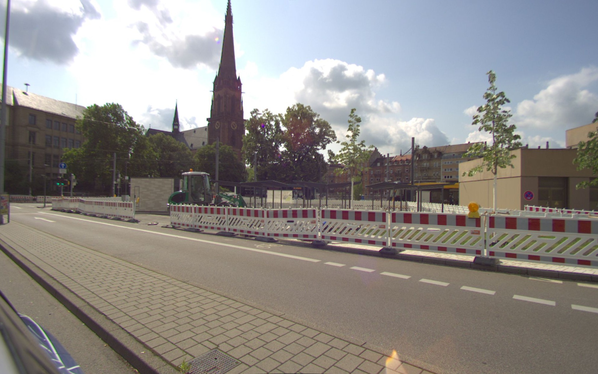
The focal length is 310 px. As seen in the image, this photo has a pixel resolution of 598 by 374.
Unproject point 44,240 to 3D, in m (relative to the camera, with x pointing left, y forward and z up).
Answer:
(7.29, 9.06, -1.54)

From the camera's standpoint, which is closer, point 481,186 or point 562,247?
point 562,247

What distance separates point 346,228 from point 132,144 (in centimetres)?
6567

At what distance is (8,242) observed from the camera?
28.5ft

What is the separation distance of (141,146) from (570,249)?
72253 mm

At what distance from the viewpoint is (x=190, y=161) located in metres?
79.3

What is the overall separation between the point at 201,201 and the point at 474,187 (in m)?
21.6

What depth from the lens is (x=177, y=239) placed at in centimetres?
1067

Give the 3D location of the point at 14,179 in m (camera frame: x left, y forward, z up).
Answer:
(53.98, 59.87, 1.14)

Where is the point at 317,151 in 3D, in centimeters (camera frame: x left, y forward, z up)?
(-491, 6537, 708)

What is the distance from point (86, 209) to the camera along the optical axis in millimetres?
22931

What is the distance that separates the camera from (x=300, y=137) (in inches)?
2596

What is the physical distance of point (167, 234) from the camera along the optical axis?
1240 cm

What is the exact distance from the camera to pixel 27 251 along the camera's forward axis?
722 centimetres

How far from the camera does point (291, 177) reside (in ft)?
203

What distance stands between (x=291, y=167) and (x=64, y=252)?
67.6m

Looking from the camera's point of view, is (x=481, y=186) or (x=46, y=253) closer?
(x=46, y=253)

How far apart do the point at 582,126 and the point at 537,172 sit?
462 inches

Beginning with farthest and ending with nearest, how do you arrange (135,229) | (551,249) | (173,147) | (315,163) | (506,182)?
(173,147)
(315,163)
(506,182)
(135,229)
(551,249)

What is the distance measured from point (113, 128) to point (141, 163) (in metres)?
10.3

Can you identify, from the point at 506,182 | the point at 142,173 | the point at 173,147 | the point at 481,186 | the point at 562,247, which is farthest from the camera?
the point at 173,147

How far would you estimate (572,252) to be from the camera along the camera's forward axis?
9501mm

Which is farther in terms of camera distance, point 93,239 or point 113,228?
point 113,228
